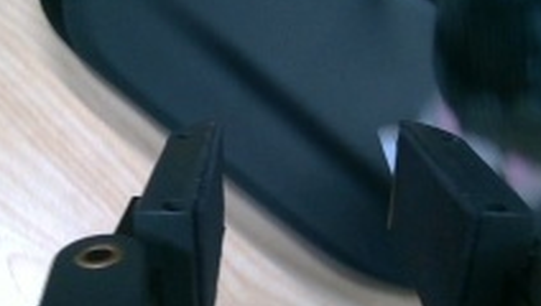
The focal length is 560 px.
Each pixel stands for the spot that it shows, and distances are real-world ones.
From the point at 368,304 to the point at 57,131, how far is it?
17.6cm

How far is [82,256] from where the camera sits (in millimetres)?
71

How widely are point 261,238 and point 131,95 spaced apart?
9.8 centimetres

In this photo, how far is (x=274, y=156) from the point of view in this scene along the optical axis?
10.59 inches

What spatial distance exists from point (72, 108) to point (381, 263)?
17.4cm

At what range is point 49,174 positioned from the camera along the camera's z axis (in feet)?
0.91

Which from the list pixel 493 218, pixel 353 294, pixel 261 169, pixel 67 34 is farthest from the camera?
pixel 67 34

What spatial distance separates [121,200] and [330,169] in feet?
0.34

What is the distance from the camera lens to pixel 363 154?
26.5 cm

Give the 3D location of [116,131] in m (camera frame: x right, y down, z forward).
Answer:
(-0.079, -0.011, 0.282)

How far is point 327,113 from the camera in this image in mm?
273

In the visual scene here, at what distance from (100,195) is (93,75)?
67 mm

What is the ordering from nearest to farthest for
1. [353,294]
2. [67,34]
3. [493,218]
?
[493,218], [353,294], [67,34]

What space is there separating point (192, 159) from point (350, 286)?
174 mm

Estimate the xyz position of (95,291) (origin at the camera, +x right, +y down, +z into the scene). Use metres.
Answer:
(-0.020, 0.016, 0.064)

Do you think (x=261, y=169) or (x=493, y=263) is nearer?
(x=493, y=263)

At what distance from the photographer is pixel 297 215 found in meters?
0.26

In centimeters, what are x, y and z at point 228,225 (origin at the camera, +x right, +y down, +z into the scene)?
(-2.0, 3.4, 26.1)

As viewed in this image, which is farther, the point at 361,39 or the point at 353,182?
the point at 361,39

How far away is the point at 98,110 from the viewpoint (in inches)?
11.27

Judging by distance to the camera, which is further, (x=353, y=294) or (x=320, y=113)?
(x=320, y=113)

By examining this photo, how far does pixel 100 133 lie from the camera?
11.10 inches

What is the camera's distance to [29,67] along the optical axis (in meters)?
0.30
